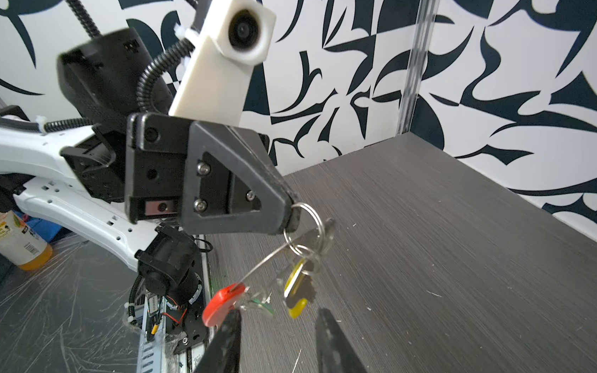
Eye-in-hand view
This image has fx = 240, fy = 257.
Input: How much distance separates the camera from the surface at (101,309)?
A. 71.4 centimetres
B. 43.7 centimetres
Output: B
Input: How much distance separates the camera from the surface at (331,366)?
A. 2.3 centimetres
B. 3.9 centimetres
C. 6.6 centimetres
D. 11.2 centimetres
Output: C
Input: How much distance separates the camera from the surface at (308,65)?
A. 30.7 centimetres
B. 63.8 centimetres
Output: B
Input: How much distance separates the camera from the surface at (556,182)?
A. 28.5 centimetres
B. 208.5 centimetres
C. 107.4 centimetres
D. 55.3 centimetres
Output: D
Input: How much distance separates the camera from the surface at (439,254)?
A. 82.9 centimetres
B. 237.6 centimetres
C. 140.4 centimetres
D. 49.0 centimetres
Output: D
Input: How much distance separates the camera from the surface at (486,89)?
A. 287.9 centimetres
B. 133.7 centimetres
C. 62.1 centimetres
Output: C
